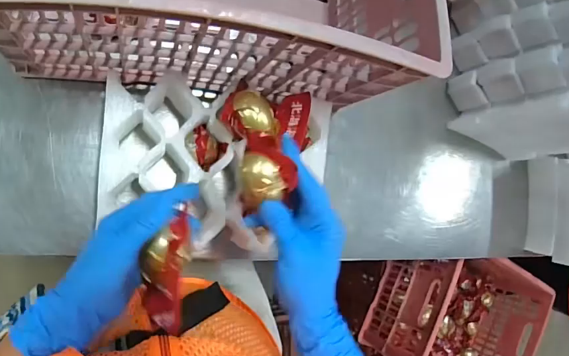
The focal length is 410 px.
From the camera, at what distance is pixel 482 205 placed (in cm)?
70.7

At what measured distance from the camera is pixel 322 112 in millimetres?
509

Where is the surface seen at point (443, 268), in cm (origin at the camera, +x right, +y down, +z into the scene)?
(34.5, 17.3, 80.0)

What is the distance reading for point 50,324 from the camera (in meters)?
0.261

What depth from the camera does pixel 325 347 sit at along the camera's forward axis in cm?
33.6

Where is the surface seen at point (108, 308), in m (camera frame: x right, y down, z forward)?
(-0.139, 0.105, 0.292)

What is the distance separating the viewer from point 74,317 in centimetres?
26.6

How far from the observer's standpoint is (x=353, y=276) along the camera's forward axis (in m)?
1.100

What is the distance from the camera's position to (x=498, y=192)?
71.2cm

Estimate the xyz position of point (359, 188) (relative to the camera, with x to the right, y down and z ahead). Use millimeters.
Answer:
(113, 14, 605)

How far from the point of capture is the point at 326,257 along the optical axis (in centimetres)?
34.0

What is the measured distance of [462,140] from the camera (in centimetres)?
69.1
